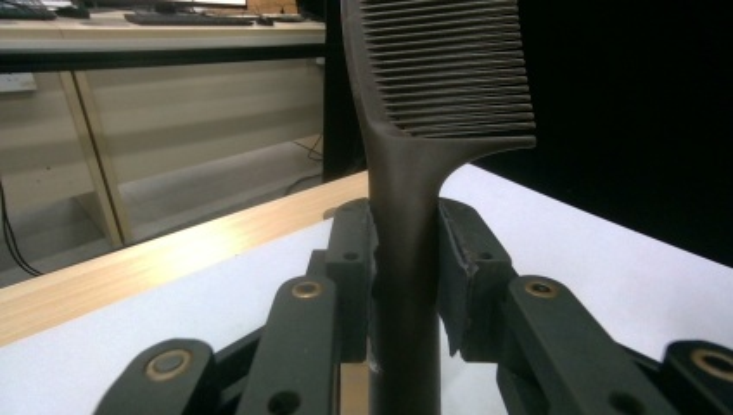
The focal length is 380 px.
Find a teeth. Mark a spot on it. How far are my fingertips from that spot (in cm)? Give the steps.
Where the fingertips would meet: at (401, 229), depth ≈ 11.2 cm
Teeth: at (443, 45), depth ≈ 9.3 cm
Ahead = object depth − fingertip depth = 9.3 − 11.2 = -1.9 cm
Right of the fingertips ≈ 0.9 cm
Down from the fingertips ≈ -4.7 cm
Distance = √(ahead² + right² + down²) = √((-1.9)² + 0.9² + (-4.7)²) = 5.1 cm
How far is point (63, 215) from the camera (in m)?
1.46
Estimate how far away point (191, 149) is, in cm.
139.4
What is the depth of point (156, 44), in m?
0.90
